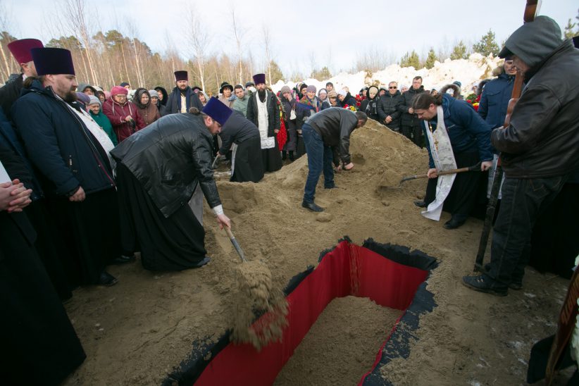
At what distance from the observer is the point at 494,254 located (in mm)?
2275

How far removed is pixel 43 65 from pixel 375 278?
3601 millimetres

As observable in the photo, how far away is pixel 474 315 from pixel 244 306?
1673 mm

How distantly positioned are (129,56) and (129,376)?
26.1 metres

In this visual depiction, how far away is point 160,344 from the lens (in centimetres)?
194

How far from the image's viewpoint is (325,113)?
4.05m

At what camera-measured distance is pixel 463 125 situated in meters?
3.18

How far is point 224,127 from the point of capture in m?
4.78

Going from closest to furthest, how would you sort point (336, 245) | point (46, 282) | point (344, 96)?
1. point (46, 282)
2. point (336, 245)
3. point (344, 96)

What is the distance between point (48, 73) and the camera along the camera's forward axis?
91.0 inches

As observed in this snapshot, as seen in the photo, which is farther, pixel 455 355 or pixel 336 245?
pixel 336 245

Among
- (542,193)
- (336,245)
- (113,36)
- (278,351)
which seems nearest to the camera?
(542,193)

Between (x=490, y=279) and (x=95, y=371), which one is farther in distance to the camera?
(x=490, y=279)

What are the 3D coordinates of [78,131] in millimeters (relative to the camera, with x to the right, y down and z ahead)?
(-1725, -504, 2412)

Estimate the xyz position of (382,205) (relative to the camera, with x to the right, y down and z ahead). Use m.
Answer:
(1.32, 0.18, 4.20)

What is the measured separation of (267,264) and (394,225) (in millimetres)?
1640

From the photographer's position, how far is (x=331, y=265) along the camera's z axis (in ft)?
10.3

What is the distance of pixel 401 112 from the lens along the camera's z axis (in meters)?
7.25

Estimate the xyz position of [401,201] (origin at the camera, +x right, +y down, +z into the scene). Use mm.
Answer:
(1620, 117, 4254)

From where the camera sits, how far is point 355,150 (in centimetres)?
596

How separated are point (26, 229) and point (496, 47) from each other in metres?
32.0

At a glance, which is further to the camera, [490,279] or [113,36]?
[113,36]

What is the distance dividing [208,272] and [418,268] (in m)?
2.02
